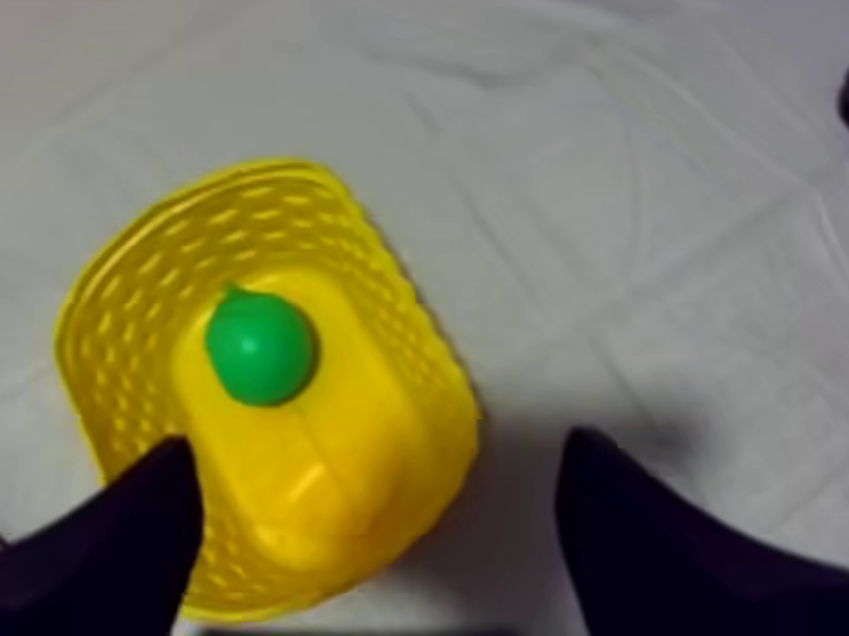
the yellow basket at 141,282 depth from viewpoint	38 cm
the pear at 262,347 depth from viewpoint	39 cm
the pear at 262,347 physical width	7 cm
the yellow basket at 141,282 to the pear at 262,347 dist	8 cm
